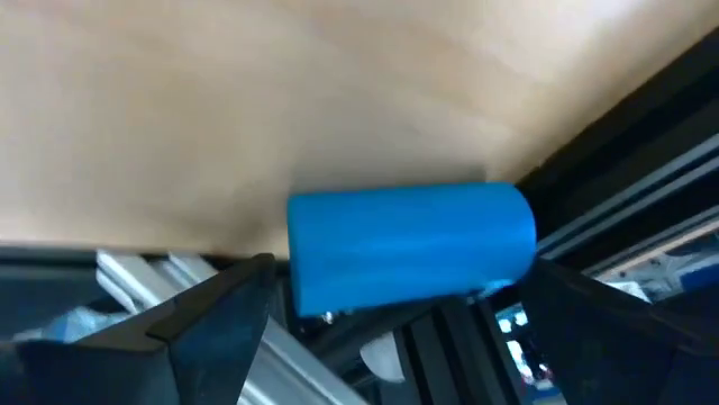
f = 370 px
The z-distance from the camera to the blue cylinder at (410, 245) is four inches.
The 3D distance between the blue cylinder at (410, 245) and the surface at (617, 347) comes to two inches.
The direct distance between the surface at (61, 162) and the surface at (552, 309) works out to five inches.
